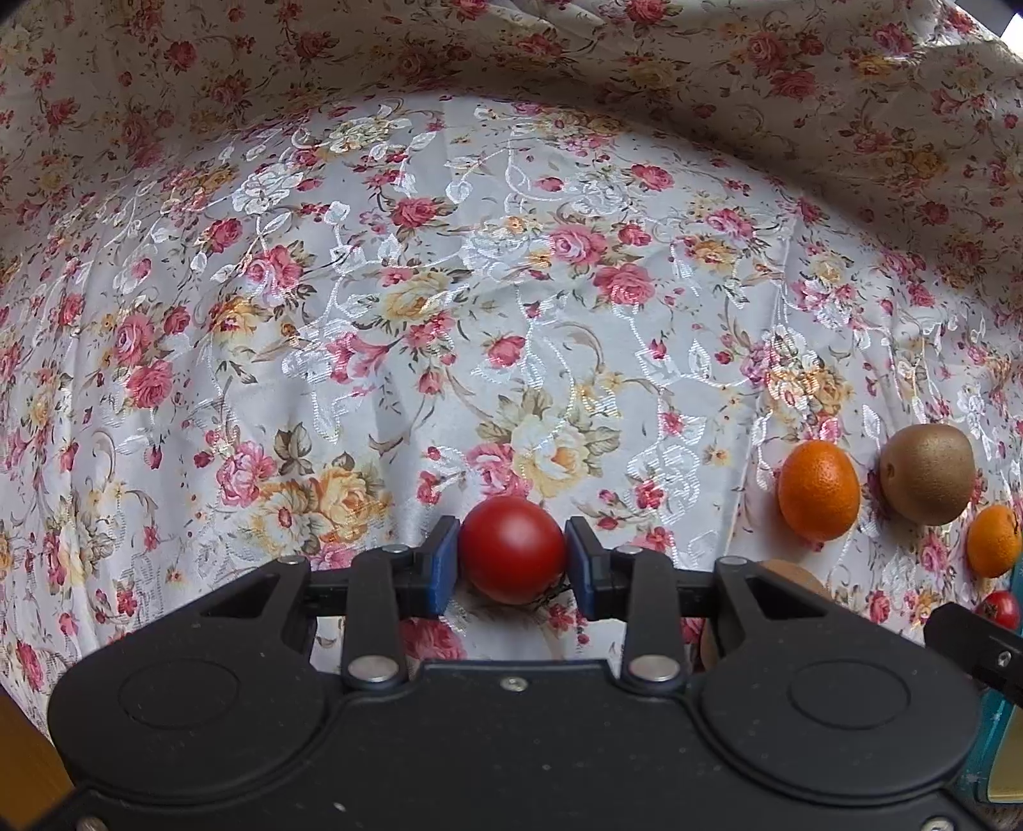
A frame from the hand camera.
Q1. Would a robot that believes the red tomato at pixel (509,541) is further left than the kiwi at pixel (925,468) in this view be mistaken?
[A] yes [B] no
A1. B

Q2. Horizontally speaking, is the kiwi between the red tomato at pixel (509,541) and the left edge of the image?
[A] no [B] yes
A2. A

